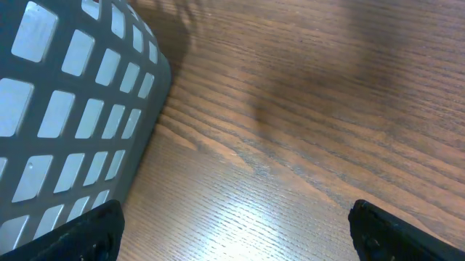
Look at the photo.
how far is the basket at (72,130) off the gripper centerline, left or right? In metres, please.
left: 0.088
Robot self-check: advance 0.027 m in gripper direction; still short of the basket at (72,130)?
yes
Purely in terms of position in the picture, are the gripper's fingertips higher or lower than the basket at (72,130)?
lower
